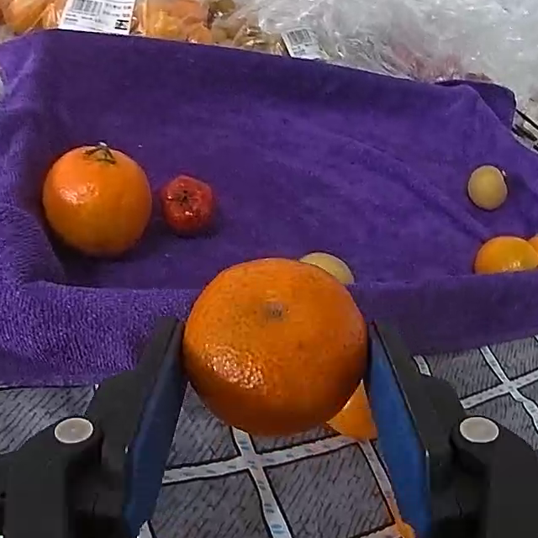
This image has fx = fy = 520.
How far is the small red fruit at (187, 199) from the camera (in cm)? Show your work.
Real size ≈ 2.5 cm
Endpoints: (182, 175), (194, 233)
Apparent size = √((194 − 182)² + (233 − 175)²) = 59 px
Depth = focal length × real size / apparent size = 520 × 2.5 / 59 = 22.0 cm
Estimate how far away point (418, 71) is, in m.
0.431
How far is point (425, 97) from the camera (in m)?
0.387
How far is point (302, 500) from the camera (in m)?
0.141
